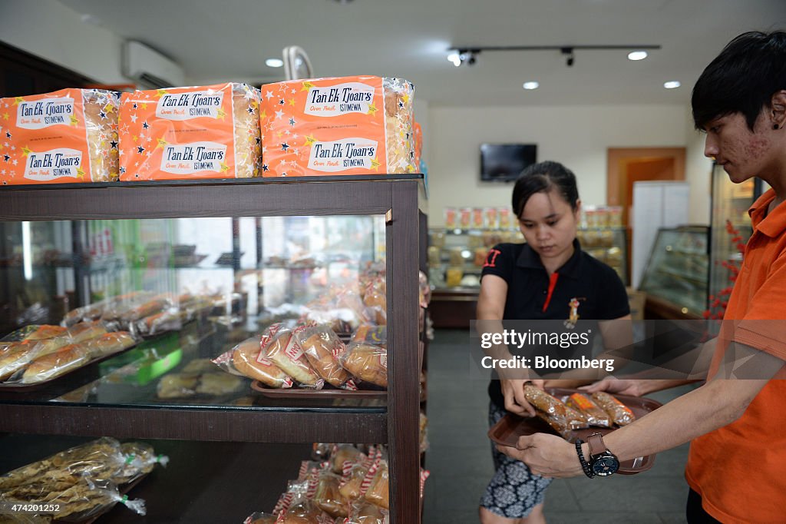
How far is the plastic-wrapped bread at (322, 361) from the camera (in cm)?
106.6
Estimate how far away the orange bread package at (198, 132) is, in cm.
95.6
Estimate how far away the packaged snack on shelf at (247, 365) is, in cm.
106.4
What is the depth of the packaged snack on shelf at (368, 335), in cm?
129.1
